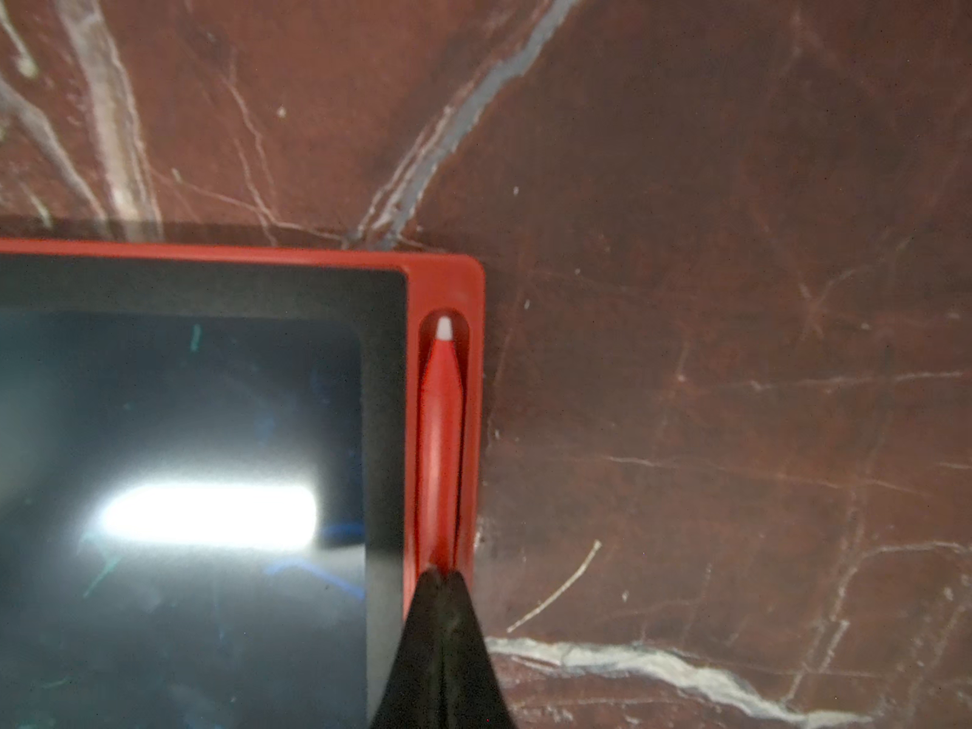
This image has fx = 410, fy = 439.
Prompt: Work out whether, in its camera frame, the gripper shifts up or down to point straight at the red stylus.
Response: Up.

